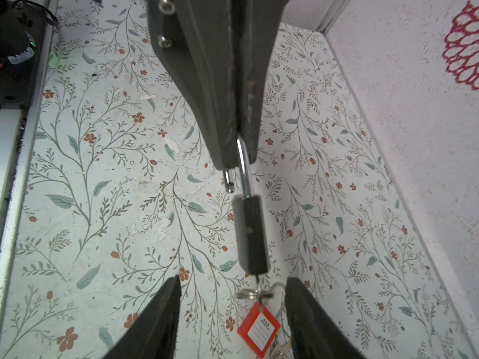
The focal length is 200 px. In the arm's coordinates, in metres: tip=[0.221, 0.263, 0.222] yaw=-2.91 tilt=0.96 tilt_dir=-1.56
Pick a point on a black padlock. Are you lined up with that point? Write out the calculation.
Black padlock: at (251, 236)
Going straight down, the gripper lands at: (183, 283)
Offset right in the picture: about -0.001 m
Offset up in the picture: about 0.017 m
Picture right, in the arm's axes = (cos(yaw), sin(yaw)) = (cos(-2.91), sin(-2.91)) = (-0.973, -0.230)
Picture up, in the arm's axes = (-sin(yaw), cos(yaw)) = (0.230, -0.973)
Move = offset right * picture right + offset up * picture up = -0.001 * (-0.973, -0.230) + 0.017 * (0.230, -0.973) = (0.005, -0.016) m
Goal = tip + move = (0.221, 0.263) + (0.005, -0.016) = (0.226, 0.247) m
Distance to move = sqrt(0.005^2 + (-0.016)^2) = 0.017 m
Lined up (within 0.02 m)? 0.017 < 0.02, so yes
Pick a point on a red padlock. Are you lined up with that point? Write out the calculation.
Red padlock: at (257, 330)
Going straight down, the gripper lands at: (183, 283)
Offset right in the picture: about 0.099 m
Offset up in the picture: about -0.052 m
Picture right, in the arm's axes = (cos(yaw), sin(yaw)) = (cos(-2.91), sin(-2.91)) = (-0.973, -0.230)
Picture up, in the arm's axes = (-sin(yaw), cos(yaw)) = (0.230, -0.973)
Move = offset right * picture right + offset up * picture up = 0.099 * (-0.973, -0.230) + (-0.052) * (0.230, -0.973) = (-0.108, 0.028) m
Goal = tip + move = (0.221, 0.263) + (-0.108, 0.028) = (0.113, 0.291) m
Distance to move = sqrt((-0.108)^2 + 0.028^2) = 0.112 m
Lined up (within 0.02 m)? 0.112 >= 0.02, so no
